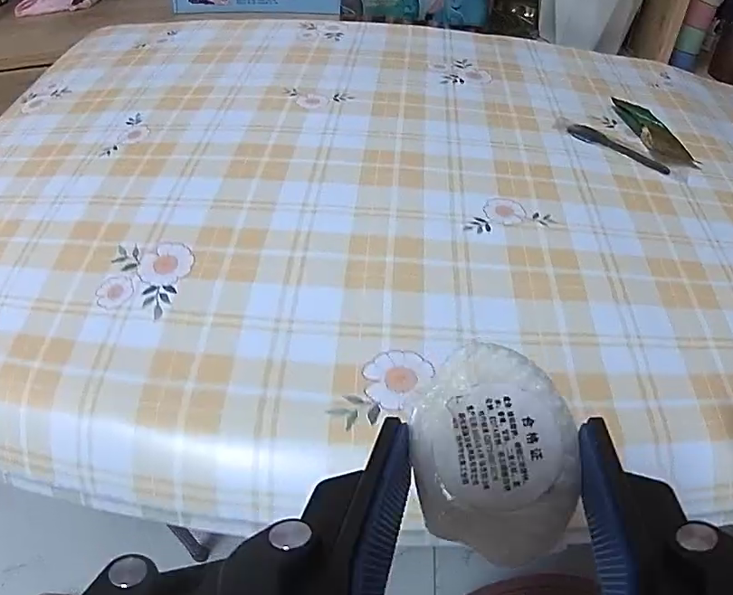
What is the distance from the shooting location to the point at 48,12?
81.0cm

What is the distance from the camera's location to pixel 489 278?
34.9 cm

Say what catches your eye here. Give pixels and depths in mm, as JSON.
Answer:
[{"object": "checked tablecloth", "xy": [313, 230], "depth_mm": 376}, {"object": "green packet", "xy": [652, 126], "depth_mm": 480}, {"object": "white wrapped cup", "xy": [490, 442], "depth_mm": 114}]

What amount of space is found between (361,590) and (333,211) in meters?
0.329

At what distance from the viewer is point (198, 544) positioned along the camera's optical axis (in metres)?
0.665

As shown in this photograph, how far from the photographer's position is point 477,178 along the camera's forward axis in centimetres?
42.1

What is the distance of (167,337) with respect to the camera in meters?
0.313

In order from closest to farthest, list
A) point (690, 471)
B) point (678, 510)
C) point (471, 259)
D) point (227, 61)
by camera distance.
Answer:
point (678, 510) → point (690, 471) → point (471, 259) → point (227, 61)

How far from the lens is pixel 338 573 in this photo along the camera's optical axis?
0.077 metres

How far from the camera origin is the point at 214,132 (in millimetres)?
459

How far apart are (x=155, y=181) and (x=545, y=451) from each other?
15.12 inches

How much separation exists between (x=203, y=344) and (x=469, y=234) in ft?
0.626

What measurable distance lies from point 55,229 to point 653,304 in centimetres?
43.5

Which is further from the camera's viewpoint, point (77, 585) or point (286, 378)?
point (77, 585)

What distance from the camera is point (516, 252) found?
0.365 metres

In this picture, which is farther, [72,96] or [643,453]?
[72,96]

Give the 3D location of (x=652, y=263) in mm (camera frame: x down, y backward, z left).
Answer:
(-25, -363, -204)

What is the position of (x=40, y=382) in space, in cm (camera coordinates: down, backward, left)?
(4.9, -28.7, 19.6)
